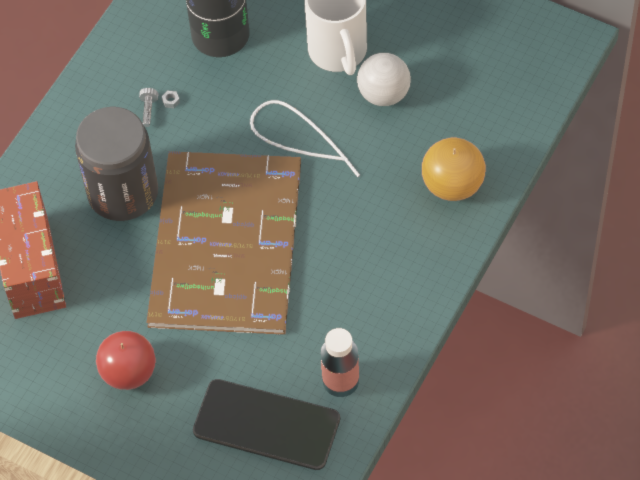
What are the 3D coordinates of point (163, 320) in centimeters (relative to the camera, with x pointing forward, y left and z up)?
(251.9, 18.7, -9.6)

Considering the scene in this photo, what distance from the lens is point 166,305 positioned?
99.58 inches

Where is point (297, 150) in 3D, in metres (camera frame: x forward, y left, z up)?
(2.643, 0.028, 0.112)

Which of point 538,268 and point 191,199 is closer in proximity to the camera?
point 191,199

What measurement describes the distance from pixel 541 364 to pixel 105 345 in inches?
46.86

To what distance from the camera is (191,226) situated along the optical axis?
2583 mm

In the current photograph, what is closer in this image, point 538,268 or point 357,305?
point 357,305

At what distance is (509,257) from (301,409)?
1006 mm

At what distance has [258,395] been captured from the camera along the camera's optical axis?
2471 millimetres

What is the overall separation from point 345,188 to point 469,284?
7.99 inches

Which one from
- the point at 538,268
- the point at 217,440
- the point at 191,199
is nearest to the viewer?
the point at 217,440

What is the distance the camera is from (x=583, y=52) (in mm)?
2708

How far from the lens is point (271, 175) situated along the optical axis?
2.62 m

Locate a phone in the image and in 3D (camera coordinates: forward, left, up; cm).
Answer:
[266,424], at (245.2, 6.2, -21.4)

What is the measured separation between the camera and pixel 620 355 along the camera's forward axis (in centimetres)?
347.5

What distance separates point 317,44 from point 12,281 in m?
0.50

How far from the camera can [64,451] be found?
2452mm

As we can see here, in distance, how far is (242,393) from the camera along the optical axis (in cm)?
247.3
